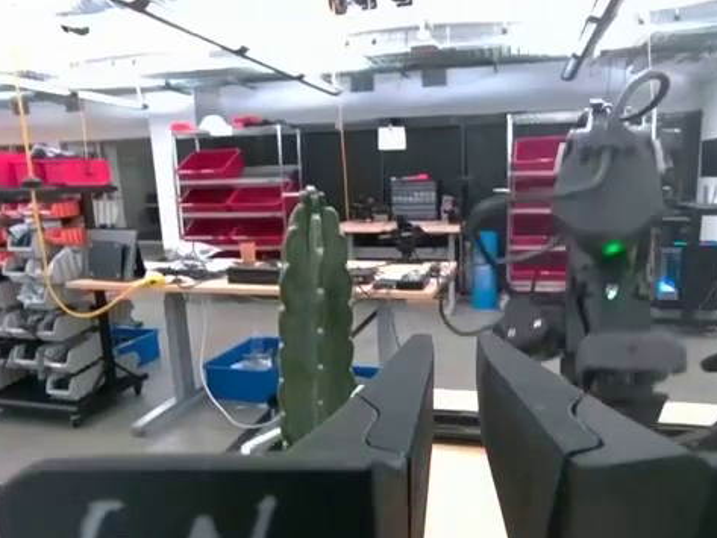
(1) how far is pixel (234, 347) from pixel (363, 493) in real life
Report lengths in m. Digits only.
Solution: 3.24
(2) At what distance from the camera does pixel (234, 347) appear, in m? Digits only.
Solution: 3.14
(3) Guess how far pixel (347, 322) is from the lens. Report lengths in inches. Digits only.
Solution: 16
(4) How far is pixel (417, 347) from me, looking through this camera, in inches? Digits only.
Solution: 4
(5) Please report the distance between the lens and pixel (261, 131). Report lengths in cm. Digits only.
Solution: 515
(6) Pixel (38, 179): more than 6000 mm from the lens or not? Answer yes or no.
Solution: no
